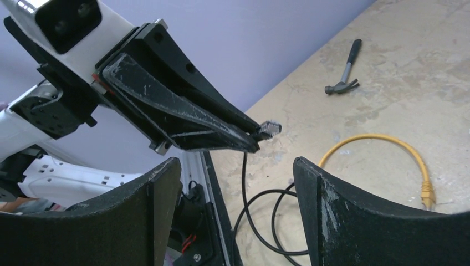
How far must the jaws travel forward to reach the level of the hammer at <343, 87>? Tell me briefly.
12.7 inches forward.
If you want to line up with the yellow plug at <428, 196>, is it a left or a right move? Tell me briefly.
Right, as far as I can tell.
Sideways distance, fingertips to the hammer at <343, 87>? Tell me briefly.
About 8.4 inches right.
